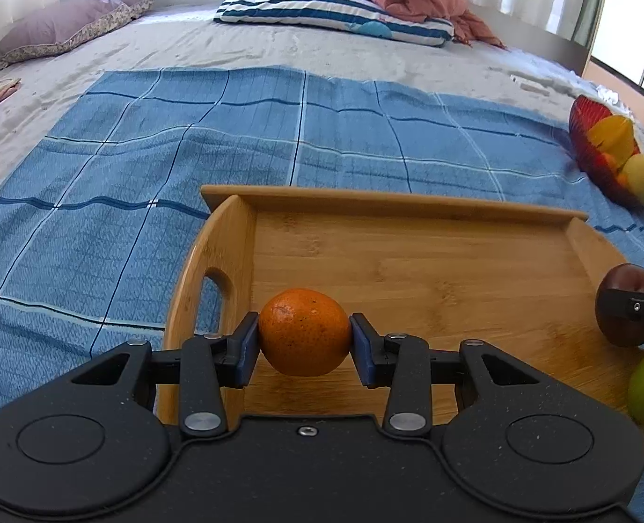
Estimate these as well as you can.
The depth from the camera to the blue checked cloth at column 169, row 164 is 0.282 m.
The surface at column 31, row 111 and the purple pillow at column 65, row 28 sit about 0.589 m from each other.
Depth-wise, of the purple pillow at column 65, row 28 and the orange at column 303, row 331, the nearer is the orange.
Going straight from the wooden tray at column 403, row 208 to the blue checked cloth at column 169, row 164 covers 0.206 m.
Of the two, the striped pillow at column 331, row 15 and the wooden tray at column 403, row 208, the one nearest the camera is the wooden tray.
